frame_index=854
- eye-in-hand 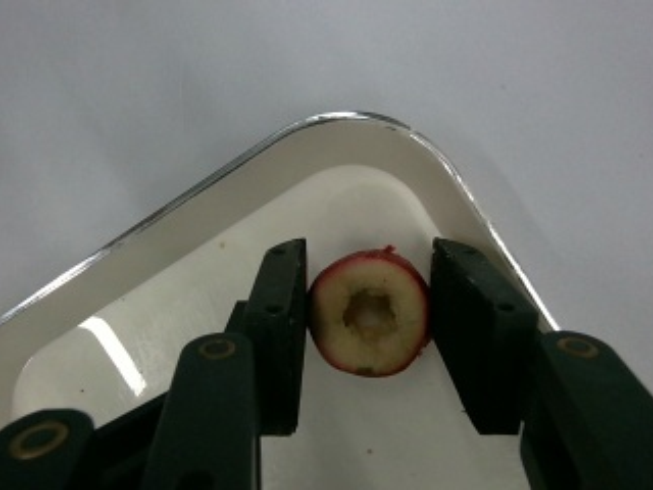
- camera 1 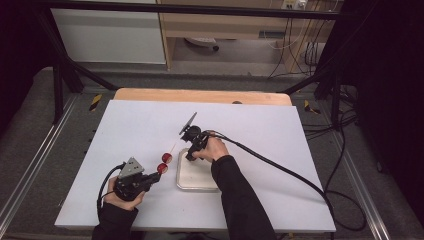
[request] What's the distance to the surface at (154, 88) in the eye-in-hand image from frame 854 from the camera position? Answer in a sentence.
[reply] Relative to the camera, the surface at (154, 88) in the eye-in-hand image from frame 854 sits at a depth of 5.1 inches.
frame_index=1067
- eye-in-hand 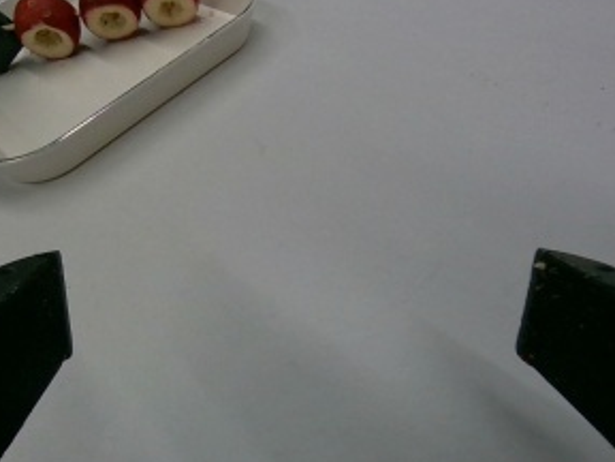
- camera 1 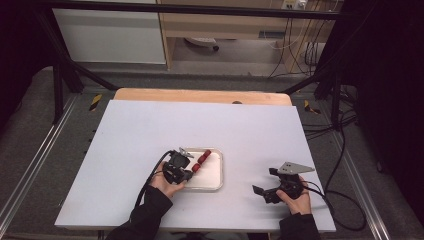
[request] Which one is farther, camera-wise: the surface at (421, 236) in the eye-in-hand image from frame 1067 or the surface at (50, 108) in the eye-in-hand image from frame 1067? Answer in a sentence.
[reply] Checking the surface at (421, 236) in the eye-in-hand image from frame 1067 against the surface at (50, 108) in the eye-in-hand image from frame 1067, the farther from the camera turns out to be the surface at (50, 108) in the eye-in-hand image from frame 1067.
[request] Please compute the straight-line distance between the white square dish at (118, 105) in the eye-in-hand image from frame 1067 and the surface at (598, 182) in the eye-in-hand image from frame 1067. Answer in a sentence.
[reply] The straight-line distance between the white square dish at (118, 105) in the eye-in-hand image from frame 1067 and the surface at (598, 182) in the eye-in-hand image from frame 1067 is 6.5 inches.
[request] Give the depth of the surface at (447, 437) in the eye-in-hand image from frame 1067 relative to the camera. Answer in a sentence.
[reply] Measured from the camera, the surface at (447, 437) in the eye-in-hand image from frame 1067 is 4.3 inches away.
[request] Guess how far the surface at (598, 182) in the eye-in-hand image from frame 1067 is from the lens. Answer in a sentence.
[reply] The distance between the lens and the surface at (598, 182) in the eye-in-hand image from frame 1067 is 5.9 inches.
